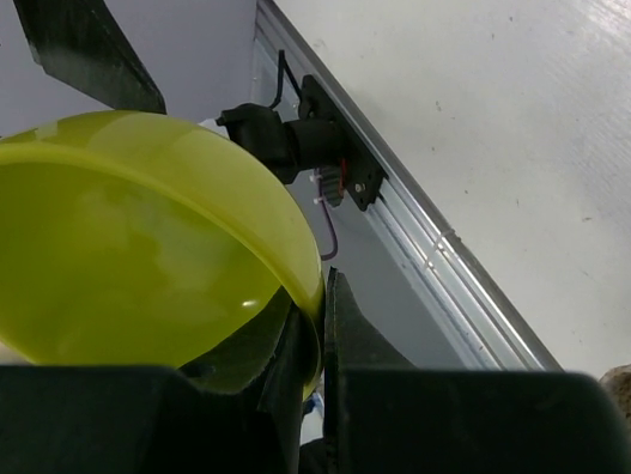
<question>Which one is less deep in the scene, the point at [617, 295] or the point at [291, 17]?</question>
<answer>the point at [617, 295]</answer>
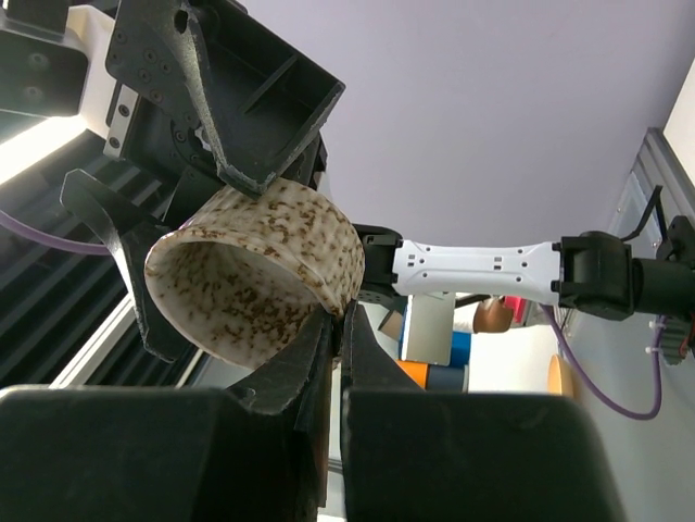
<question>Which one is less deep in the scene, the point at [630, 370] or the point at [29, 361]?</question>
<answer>the point at [630, 370]</answer>
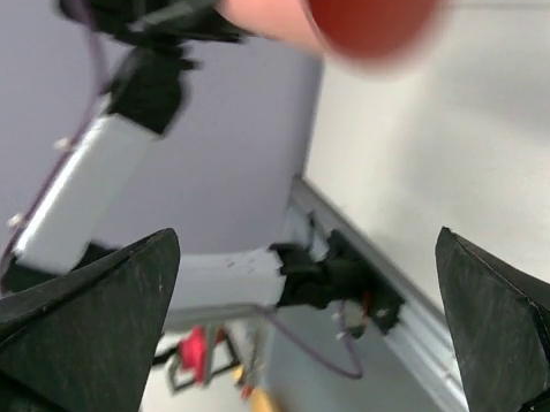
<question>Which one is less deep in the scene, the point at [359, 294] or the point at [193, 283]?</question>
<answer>the point at [193, 283]</answer>
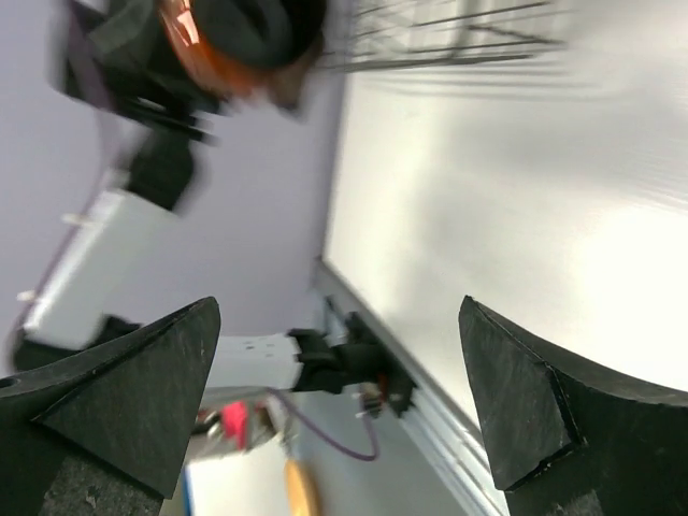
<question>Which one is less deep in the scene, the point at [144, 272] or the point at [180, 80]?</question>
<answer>the point at [180, 80]</answer>
